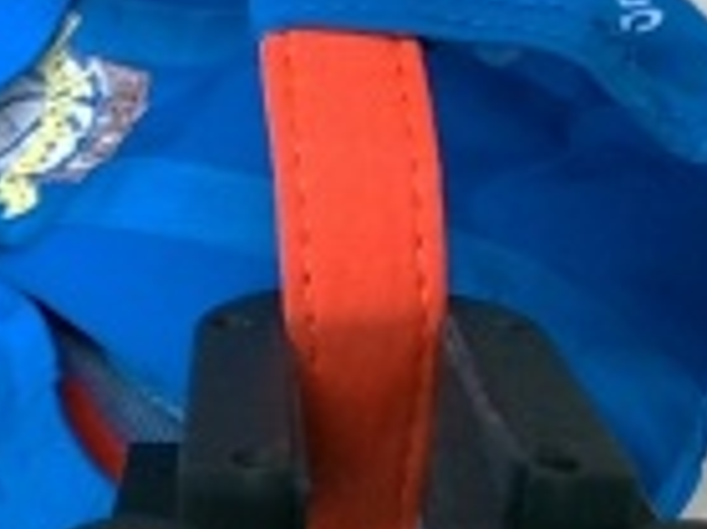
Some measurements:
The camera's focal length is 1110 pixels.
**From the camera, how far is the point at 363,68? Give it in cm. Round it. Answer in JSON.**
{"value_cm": 12}

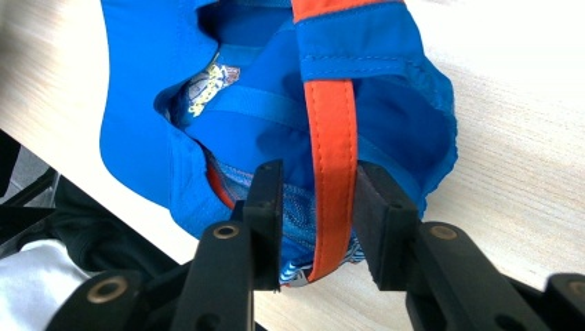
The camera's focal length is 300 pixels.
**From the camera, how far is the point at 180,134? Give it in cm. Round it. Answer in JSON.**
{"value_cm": 19}

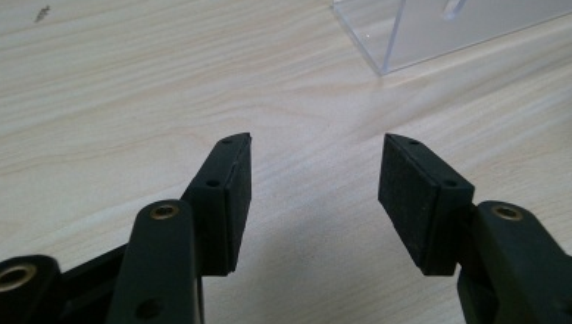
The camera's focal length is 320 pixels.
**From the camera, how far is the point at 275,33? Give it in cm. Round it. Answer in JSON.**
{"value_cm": 19}

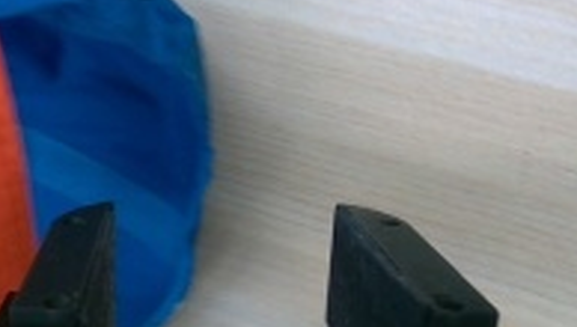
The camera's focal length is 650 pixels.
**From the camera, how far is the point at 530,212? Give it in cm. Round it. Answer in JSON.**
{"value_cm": 17}

